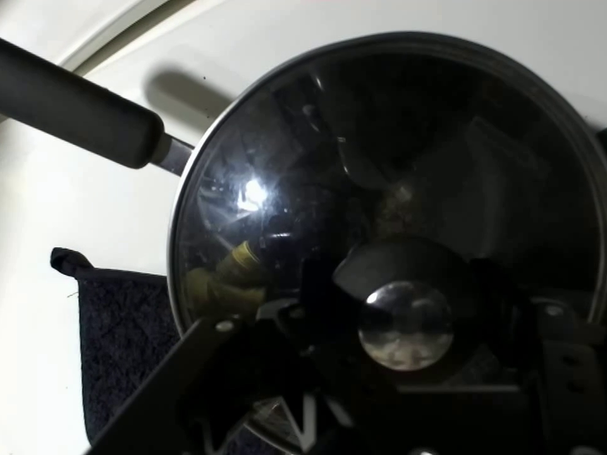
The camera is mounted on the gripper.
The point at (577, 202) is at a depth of 18.3cm.
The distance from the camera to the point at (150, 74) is 31.4cm.
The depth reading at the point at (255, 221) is 18.9cm.
